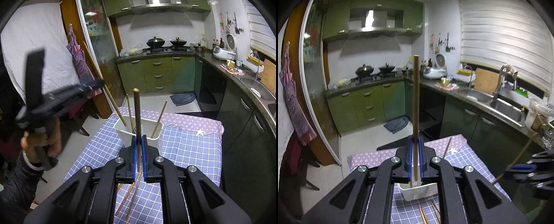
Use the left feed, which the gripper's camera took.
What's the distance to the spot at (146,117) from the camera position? Estimated at 561 millimeters.
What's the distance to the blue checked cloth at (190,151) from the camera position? Estimated at 362 millimeters.
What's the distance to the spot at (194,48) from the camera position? Estimated at 1475 millimeters.
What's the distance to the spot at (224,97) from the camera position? Estimated at 756 millimeters.
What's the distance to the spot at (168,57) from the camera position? Estimated at 1424 millimeters.
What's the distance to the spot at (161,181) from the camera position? Estimated at 65 millimeters.
